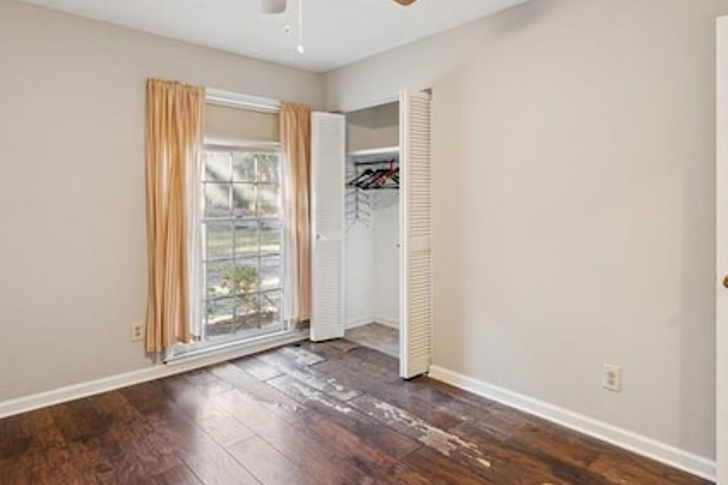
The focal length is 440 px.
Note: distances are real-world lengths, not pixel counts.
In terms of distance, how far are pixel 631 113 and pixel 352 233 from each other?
9.17ft

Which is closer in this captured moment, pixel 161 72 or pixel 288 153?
pixel 161 72

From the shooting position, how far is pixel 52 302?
2.84 m

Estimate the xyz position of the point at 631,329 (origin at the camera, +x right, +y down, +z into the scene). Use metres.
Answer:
(1.40, 0.44, 2.43)

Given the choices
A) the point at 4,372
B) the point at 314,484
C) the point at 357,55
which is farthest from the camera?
the point at 357,55

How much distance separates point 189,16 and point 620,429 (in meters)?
3.54

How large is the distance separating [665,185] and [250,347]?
316cm

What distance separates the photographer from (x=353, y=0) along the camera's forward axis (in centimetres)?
258

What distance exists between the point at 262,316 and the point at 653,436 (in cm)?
290

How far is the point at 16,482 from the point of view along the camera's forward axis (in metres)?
2.13

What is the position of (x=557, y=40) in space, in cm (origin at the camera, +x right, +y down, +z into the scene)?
(114, -120, 253)

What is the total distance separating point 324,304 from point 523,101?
2.43 m

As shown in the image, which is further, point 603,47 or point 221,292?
point 221,292

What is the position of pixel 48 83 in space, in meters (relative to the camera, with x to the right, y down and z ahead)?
(-2.02, -1.02, 2.67)

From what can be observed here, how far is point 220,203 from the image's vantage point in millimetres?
3671

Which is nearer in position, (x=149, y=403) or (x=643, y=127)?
(x=643, y=127)

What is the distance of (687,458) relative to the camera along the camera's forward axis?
7.50 feet

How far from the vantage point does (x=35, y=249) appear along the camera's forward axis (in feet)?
9.00

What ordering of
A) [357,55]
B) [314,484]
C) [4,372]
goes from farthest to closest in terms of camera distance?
1. [357,55]
2. [4,372]
3. [314,484]

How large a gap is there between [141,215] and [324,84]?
2093mm

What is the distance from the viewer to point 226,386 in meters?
3.20

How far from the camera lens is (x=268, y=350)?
12.8ft

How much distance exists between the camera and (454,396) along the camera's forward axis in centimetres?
309
